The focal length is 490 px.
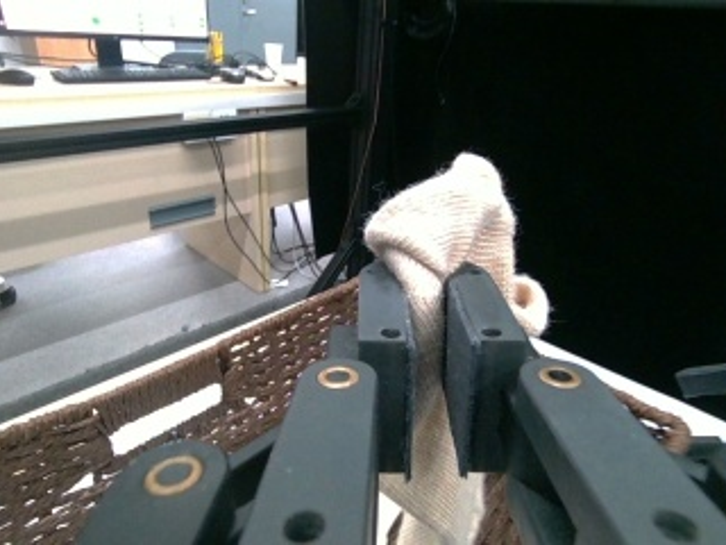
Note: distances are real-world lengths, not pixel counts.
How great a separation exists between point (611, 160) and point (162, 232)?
1284mm

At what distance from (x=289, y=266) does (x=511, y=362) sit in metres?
1.904

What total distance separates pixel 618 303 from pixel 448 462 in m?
1.316

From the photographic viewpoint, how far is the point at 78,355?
4.927 feet

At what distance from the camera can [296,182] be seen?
182.0 centimetres

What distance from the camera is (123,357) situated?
1504 millimetres

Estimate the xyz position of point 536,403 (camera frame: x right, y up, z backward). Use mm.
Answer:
(23, -18, -66)

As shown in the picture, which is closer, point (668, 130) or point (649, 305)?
point (668, 130)

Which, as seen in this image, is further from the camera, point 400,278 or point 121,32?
point 121,32

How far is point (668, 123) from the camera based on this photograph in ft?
3.482

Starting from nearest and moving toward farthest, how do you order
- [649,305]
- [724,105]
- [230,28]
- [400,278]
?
[400,278]
[724,105]
[649,305]
[230,28]

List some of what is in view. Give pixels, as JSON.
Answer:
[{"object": "held sock", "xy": [445, 228]}]

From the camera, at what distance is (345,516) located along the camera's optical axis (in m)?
0.049

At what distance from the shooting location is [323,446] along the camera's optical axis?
58 millimetres

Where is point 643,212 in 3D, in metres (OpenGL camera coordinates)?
(0.664, 0.142, -1.150)

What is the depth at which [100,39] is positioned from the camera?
1.618 meters

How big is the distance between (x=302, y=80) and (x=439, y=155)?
21.81 inches

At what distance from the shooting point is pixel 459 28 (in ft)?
4.617
